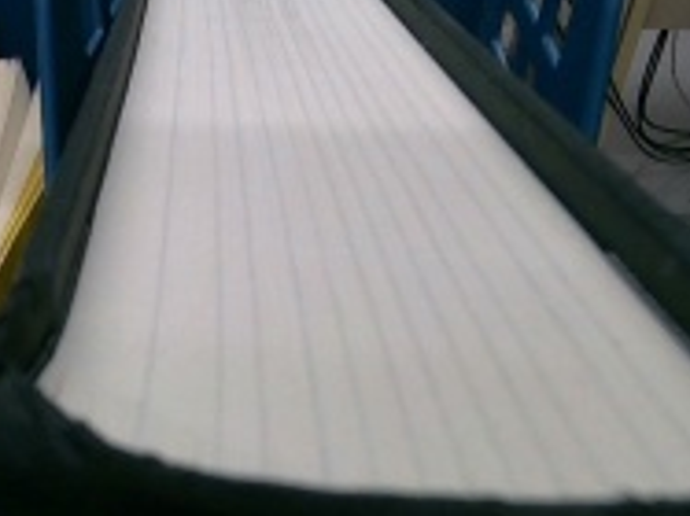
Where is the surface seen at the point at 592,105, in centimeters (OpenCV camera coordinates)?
(3.5, -2.2, 12.4)

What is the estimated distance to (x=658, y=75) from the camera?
1.56 m

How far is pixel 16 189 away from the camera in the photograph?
0.13 metres

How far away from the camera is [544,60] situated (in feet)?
0.48

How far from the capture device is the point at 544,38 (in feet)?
0.49

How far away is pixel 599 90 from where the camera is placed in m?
0.12

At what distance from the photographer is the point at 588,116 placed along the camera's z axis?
0.12 metres

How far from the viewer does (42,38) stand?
0.11m

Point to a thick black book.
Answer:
(374, 237)

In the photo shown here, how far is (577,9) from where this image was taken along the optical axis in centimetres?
13.1
